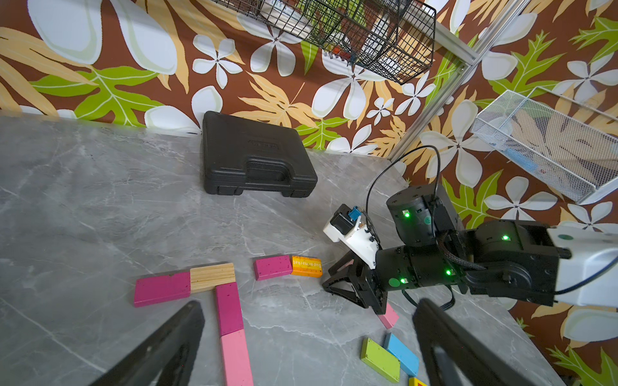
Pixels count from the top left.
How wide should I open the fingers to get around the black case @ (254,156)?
230 millimeters
